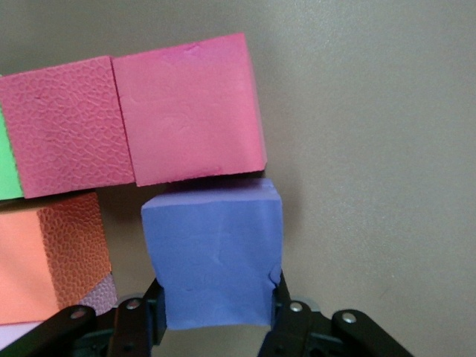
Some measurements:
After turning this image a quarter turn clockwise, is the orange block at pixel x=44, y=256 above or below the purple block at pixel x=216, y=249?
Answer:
Above
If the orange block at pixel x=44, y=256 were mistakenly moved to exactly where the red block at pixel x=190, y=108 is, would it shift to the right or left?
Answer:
Right
